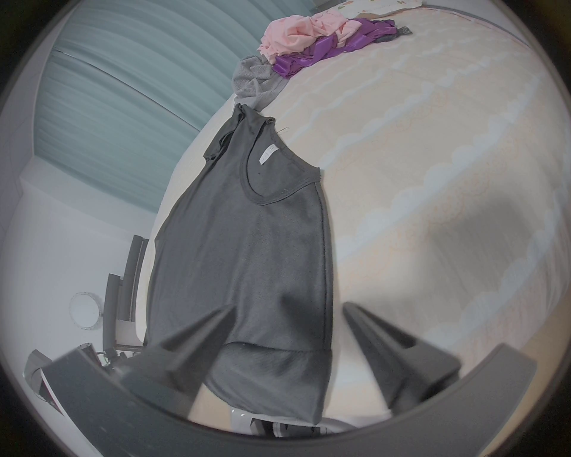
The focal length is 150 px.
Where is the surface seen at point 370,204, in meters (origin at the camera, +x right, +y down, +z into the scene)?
(0.058, -0.016, 0.096)

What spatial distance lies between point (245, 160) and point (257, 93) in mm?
196

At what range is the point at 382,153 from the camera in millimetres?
101

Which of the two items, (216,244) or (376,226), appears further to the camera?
(216,244)

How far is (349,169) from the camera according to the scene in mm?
115

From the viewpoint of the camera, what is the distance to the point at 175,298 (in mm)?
225

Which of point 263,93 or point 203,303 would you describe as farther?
point 263,93

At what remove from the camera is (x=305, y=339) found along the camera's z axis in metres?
0.086

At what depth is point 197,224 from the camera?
9.96 inches

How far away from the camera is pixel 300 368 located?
0.251ft

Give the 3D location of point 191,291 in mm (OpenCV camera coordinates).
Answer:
(-137, 93, 195)

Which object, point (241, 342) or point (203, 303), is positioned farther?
point (203, 303)

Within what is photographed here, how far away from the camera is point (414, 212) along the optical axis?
0.076m

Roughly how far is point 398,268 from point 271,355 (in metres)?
0.103

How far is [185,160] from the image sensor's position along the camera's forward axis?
82.8 centimetres

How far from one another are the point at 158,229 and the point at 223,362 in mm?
789

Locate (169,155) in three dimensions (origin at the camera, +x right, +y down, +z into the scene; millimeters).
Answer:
(-1310, -823, 1389)

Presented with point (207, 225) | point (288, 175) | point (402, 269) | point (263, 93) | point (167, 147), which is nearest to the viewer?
point (402, 269)

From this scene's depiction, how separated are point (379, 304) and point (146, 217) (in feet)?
9.707

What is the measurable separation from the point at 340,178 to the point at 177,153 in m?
1.961

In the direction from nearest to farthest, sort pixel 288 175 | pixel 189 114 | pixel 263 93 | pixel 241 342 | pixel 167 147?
1. pixel 241 342
2. pixel 288 175
3. pixel 263 93
4. pixel 189 114
5. pixel 167 147

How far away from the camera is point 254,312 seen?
0.389 feet

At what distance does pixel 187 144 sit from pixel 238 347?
1871 millimetres
